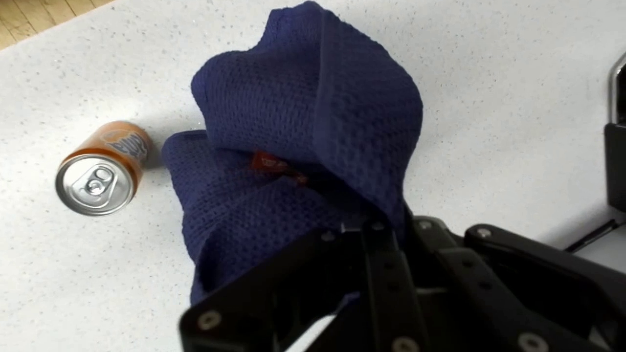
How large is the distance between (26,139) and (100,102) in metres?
0.078

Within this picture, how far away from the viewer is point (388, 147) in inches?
5.01

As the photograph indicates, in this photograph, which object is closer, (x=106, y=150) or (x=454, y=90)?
(x=106, y=150)

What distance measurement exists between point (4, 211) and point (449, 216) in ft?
1.795

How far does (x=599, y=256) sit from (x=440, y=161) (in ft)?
1.291

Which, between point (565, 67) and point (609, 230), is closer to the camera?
point (565, 67)

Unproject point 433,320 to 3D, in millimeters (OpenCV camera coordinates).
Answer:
(28, 35, 86)

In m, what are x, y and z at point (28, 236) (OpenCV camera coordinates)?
(-0.305, 0.065, 0.382)

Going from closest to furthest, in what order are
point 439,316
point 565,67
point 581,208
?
point 439,316
point 565,67
point 581,208

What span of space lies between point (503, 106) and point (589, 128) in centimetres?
17.8

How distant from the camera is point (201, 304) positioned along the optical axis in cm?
9.1

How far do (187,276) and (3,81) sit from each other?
275 mm

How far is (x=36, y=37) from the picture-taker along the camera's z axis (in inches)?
12.66

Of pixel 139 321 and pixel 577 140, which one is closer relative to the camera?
pixel 139 321

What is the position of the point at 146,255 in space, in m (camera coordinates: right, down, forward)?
(-0.201, 0.095, 0.428)

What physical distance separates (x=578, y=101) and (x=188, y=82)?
0.540 m

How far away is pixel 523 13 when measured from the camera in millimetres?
446

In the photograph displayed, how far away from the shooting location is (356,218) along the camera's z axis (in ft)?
0.455

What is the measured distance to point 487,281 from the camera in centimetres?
9.1

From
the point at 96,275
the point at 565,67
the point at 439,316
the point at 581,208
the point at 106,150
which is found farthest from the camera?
the point at 581,208

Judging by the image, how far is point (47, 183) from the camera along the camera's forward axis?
36.8cm

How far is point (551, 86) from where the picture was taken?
50.3 cm

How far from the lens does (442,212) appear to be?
0.533 m
